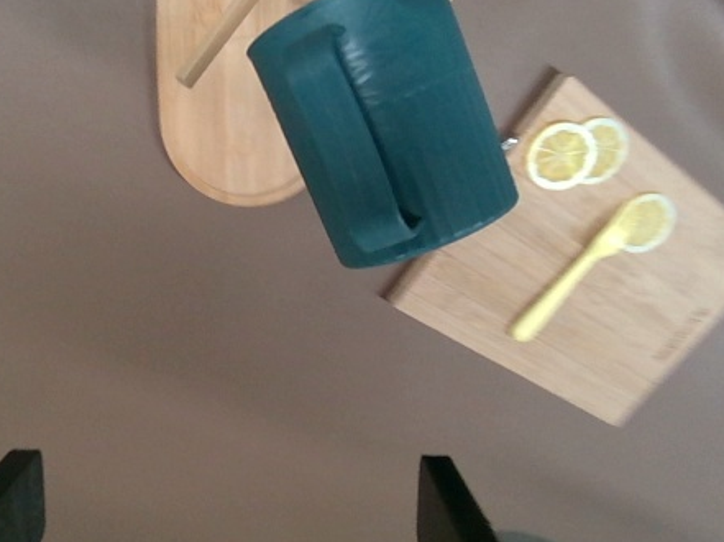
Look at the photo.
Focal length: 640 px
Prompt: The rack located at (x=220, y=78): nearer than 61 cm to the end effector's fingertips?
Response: yes

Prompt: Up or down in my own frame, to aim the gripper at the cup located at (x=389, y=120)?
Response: The gripper should go up.

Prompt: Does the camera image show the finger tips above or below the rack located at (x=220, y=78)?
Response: The finger tips appear below the rack located at (x=220, y=78) in the camera image.

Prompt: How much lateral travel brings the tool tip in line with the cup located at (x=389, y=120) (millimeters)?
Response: Estimate: 49 mm to the right.

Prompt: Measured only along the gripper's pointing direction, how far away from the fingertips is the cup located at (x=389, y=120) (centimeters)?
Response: 5.8 cm ahead.

